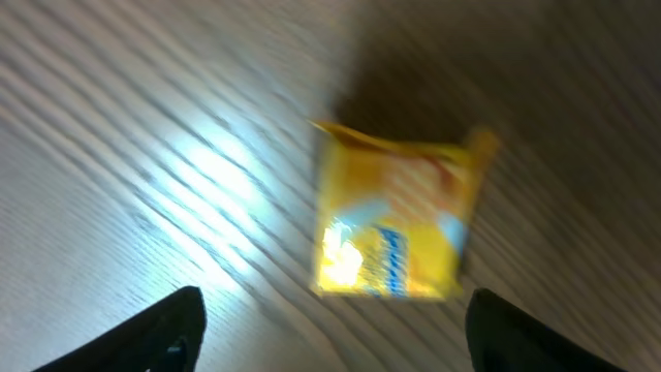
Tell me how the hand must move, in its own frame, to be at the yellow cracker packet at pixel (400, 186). 0.024 m to the right, 0.022 m up and 0.032 m forward.
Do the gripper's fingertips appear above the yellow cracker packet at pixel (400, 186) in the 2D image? No.
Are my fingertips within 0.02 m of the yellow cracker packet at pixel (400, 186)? No.
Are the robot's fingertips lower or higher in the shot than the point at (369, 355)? Higher.
